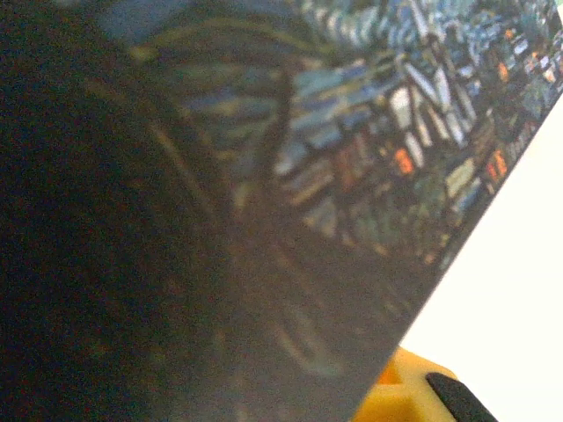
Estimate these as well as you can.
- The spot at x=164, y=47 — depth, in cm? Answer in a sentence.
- From the viewpoint of this photo, the spot at x=164, y=47 is 4.9 cm away.
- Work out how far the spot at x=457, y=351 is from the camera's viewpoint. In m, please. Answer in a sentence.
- The spot at x=457, y=351 has a depth from the camera of 0.174 m.
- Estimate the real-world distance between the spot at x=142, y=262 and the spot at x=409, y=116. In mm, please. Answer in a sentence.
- The Euclidean distance from the spot at x=142, y=262 to the spot at x=409, y=116 measures 62 mm.
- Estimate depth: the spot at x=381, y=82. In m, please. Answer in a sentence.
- The depth of the spot at x=381, y=82 is 0.072 m.
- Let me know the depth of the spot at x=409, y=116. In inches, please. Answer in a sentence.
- The spot at x=409, y=116 appears at a camera distance of 3.0 in.
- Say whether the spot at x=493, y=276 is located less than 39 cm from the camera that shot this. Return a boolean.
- True
